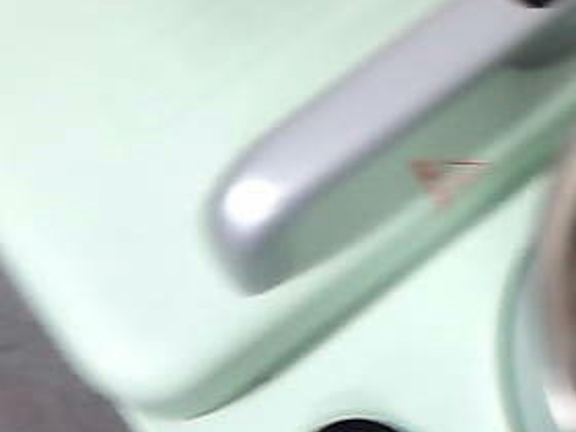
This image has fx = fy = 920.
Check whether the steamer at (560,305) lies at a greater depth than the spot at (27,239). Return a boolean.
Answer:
false
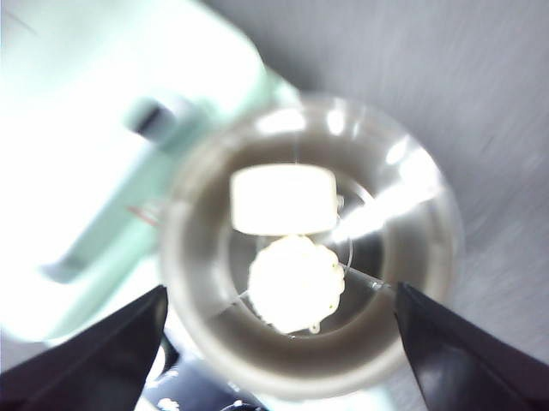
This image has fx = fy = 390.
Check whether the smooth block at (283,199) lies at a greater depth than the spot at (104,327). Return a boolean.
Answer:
true
